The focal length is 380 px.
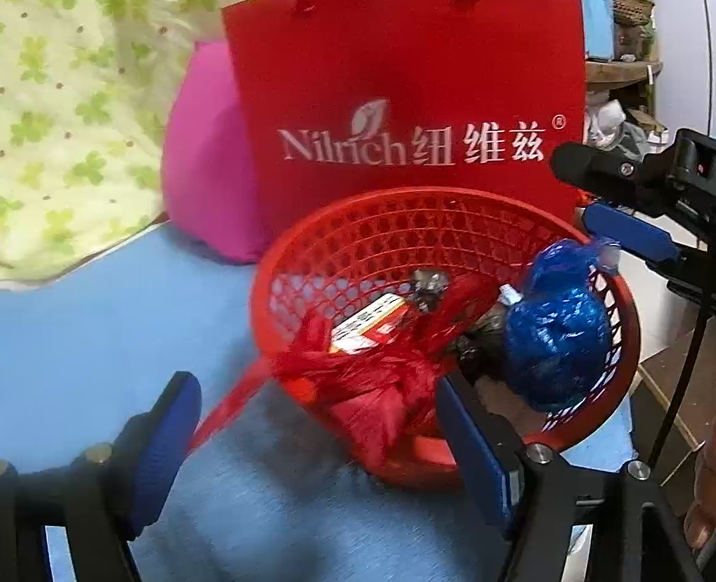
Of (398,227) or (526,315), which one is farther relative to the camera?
(398,227)

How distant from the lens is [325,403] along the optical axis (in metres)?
0.147

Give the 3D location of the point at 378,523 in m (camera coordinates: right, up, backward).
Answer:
(0.019, -0.162, -0.229)

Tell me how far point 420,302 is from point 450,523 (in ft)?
0.535

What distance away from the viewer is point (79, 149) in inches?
28.33

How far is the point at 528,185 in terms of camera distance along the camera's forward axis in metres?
0.328

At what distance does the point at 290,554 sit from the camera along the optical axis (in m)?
0.210

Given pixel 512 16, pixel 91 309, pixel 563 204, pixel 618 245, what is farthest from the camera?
pixel 91 309

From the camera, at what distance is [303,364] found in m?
0.176

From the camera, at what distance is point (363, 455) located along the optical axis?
0.141 metres

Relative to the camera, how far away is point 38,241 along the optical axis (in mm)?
630

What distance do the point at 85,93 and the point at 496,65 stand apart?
0.987 metres

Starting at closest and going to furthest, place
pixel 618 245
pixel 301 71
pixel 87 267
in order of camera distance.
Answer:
1. pixel 618 245
2. pixel 301 71
3. pixel 87 267

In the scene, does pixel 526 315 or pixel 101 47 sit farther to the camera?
pixel 101 47

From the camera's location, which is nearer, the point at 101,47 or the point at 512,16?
the point at 512,16

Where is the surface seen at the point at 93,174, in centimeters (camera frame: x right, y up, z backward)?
(-65.0, 28.8, -73.4)

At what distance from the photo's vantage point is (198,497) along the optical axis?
245mm

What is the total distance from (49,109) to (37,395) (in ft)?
2.579

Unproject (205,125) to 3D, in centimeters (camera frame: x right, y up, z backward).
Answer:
(-21.1, 23.4, -46.5)

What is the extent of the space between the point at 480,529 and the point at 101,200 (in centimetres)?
94.8

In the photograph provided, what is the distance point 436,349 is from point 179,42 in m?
0.811

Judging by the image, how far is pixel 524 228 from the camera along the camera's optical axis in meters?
0.293

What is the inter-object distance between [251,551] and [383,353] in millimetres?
179
